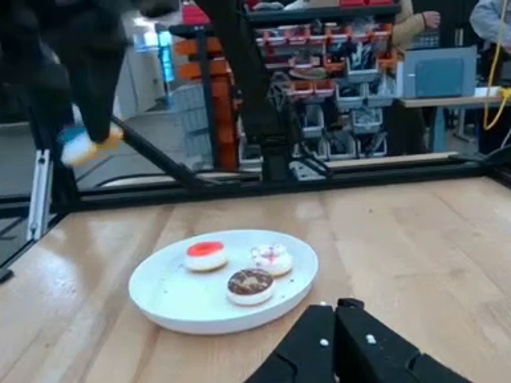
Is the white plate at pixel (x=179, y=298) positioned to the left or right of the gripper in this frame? Pretty sure it's left.
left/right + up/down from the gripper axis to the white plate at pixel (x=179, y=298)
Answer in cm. The gripper should go 12.5 cm left and 15.6 cm down.
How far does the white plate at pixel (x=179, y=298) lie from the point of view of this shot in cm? Roughly 44.2 cm.
